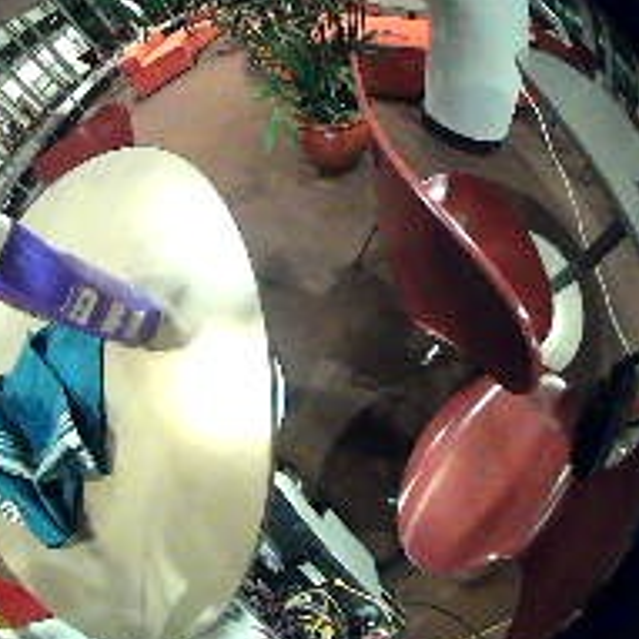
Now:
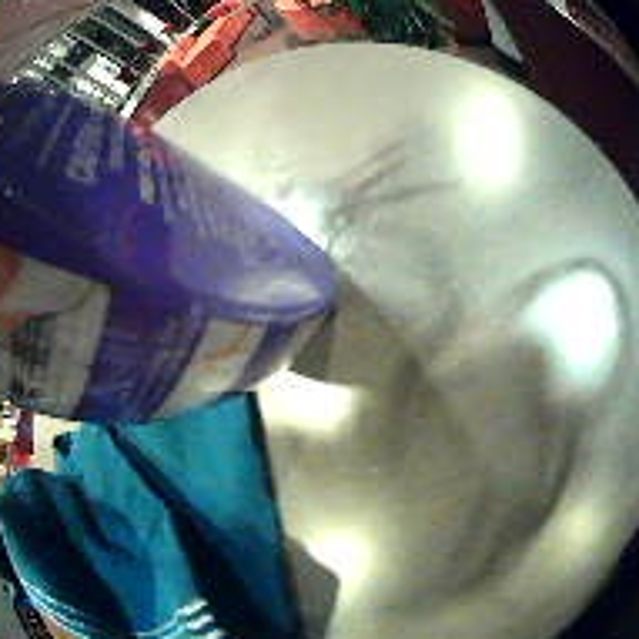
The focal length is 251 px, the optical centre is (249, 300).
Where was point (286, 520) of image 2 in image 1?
[104, 382]
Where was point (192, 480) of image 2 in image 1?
[74, 371]
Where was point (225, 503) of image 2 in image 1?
[84, 378]
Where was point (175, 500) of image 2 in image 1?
[66, 383]
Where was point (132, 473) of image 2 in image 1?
[48, 374]
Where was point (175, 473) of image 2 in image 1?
[67, 370]
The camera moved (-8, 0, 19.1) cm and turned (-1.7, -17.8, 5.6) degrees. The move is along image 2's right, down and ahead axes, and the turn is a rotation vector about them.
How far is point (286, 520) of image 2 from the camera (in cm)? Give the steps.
In image 1: (104, 382)
Lens distortion: too large to triangulate
Estimated depth ≈ 8.1 cm
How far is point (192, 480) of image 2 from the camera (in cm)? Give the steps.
In image 1: (74, 371)
Lens distortion: too large to triangulate
Estimated depth ≈ 10.7 cm
